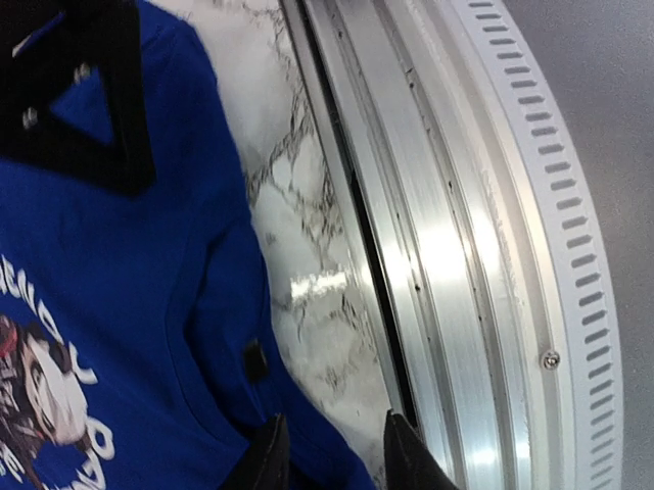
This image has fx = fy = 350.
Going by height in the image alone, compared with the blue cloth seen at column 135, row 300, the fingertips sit lower.
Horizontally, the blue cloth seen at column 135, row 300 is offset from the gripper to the left.
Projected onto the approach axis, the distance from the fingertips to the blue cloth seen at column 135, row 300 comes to 3.2 in.
